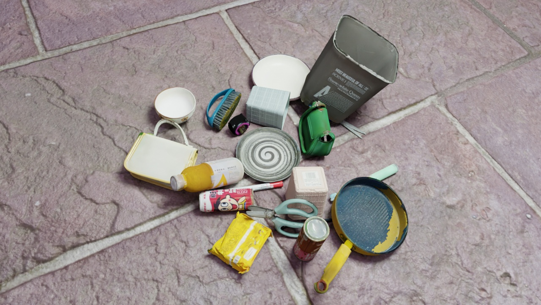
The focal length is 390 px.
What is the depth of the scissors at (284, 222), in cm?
92.0
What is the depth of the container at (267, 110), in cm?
111.8
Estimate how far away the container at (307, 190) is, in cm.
96.0
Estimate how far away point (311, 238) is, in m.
0.854
